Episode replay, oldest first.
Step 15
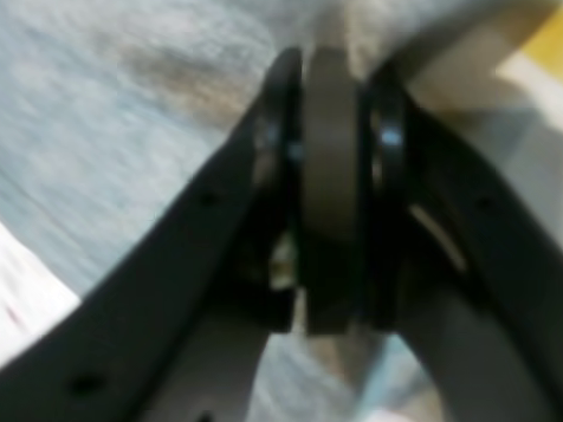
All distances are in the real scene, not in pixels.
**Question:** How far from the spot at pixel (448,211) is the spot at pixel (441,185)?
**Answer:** It comes to 0.2 inches.

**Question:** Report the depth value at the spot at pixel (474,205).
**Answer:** Estimated at 3.2 inches.

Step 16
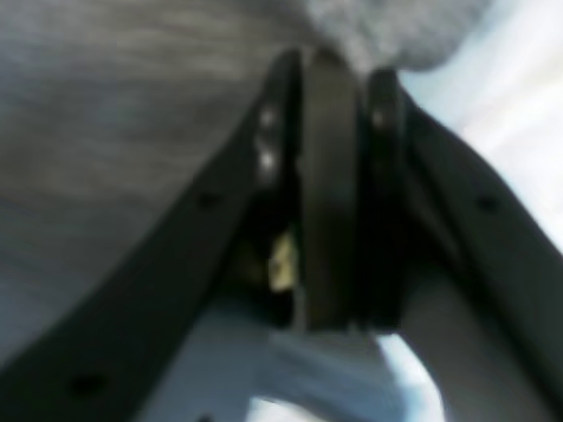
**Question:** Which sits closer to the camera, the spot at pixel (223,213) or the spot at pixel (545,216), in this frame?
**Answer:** The spot at pixel (223,213) is closer to the camera.

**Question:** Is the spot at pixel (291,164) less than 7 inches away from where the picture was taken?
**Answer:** yes

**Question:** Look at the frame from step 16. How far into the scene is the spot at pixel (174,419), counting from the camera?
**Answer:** Approximately 2.6 inches.

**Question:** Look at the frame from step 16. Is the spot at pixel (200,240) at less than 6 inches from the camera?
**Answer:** yes

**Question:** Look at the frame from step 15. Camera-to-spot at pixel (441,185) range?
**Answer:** Around 3.3 inches.

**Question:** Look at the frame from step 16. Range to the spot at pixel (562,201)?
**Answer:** Its depth is about 7.9 inches.

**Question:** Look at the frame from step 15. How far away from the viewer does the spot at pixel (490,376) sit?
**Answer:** 2.8 inches from the camera.

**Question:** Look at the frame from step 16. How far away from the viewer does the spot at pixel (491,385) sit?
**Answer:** Depth: 2.7 inches.

